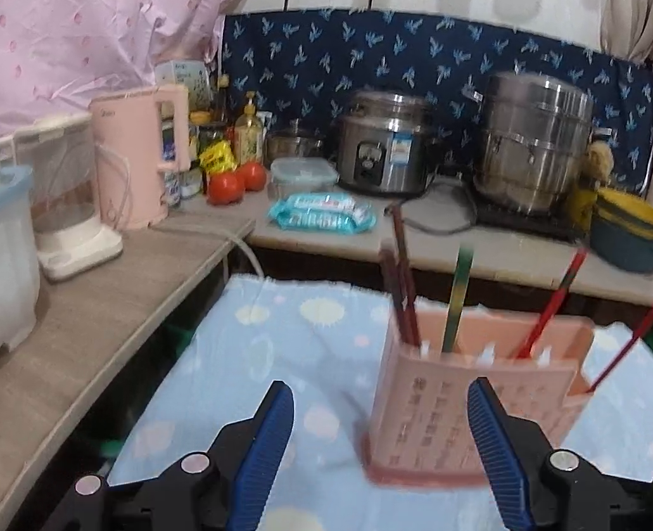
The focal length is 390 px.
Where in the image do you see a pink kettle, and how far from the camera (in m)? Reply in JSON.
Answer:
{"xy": [140, 164], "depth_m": 0.608}

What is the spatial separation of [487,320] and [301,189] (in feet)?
2.04

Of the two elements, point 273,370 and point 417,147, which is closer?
point 273,370

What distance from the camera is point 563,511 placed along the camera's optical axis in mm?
54

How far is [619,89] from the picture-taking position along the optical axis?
866 millimetres

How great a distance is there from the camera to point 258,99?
3.992ft

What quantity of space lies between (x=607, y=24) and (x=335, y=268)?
1.25 m

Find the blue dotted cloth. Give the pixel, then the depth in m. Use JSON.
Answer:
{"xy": [283, 354], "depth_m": 0.439}

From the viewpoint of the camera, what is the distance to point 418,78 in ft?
3.46

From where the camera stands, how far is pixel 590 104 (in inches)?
27.41

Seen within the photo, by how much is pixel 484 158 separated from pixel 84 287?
0.85 m

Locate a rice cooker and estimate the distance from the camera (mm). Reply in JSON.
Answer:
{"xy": [387, 151], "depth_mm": 892}

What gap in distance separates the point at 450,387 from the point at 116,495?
0.22m

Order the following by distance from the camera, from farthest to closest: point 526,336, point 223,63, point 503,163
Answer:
point 223,63, point 503,163, point 526,336

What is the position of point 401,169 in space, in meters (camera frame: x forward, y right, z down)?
(0.921, 0.179, -0.236)

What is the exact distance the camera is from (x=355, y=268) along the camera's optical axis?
731mm

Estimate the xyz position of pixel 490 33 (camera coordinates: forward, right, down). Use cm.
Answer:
(93.8, 46.1, -70.2)

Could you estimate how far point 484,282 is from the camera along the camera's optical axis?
71.3 cm

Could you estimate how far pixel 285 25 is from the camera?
106.6 cm

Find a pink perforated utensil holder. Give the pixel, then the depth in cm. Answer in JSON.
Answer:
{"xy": [431, 411], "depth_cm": 25.5}

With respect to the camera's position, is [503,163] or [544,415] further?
[503,163]
